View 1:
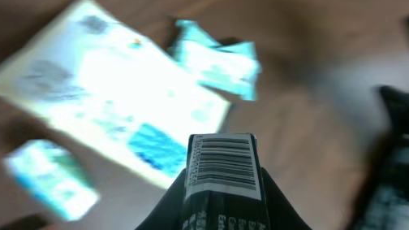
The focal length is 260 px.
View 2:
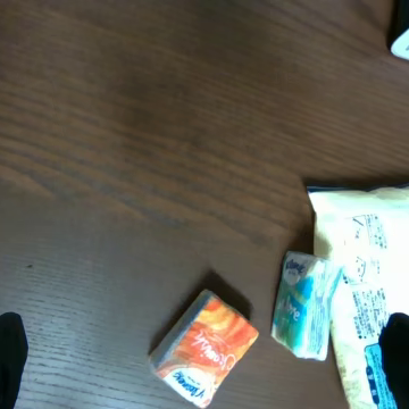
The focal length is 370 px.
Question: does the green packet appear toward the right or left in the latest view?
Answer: right

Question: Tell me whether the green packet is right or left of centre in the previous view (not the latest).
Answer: left

